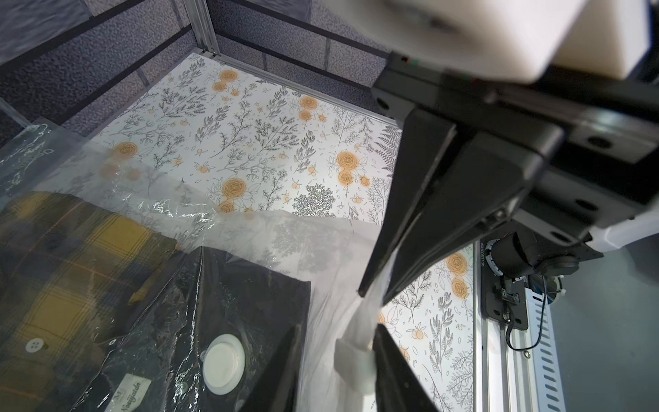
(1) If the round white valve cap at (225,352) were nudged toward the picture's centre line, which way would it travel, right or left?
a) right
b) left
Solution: a)
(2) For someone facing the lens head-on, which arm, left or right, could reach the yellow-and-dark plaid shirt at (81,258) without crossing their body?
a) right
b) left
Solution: a)
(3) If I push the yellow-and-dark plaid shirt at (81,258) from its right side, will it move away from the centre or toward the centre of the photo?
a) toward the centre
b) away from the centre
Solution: b)
